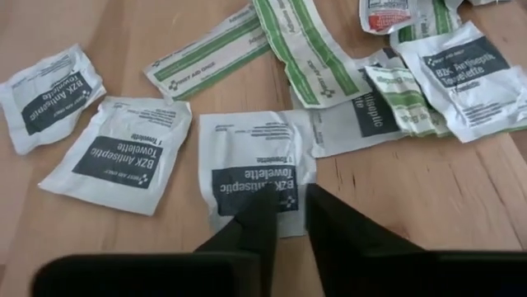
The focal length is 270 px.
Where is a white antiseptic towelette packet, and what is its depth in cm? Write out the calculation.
Position in the image: (255, 143)
Edges: (199, 173), (315, 173)
Apparent size = 315 - 199 = 116 px
True size: about 4.9 cm
Depth = focal length * true size / apparent size = 270 * 4.9 / 116 = 11.4 cm
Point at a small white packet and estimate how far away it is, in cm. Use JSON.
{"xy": [112, 172], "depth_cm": 11.5}
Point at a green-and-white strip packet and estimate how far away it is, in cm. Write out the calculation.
Position in the image: (189, 70)
Edges: (159, 88), (260, 26)
Apparent size = sqrt((260 - 159)^2 + (88 - 26)^2) = 119 px
True size: about 6.4 cm
Depth = focal length * true size / apparent size = 270 * 6.4 / 119 = 14.5 cm
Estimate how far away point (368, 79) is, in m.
0.126
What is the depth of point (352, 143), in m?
0.116
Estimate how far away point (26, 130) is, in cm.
12.4
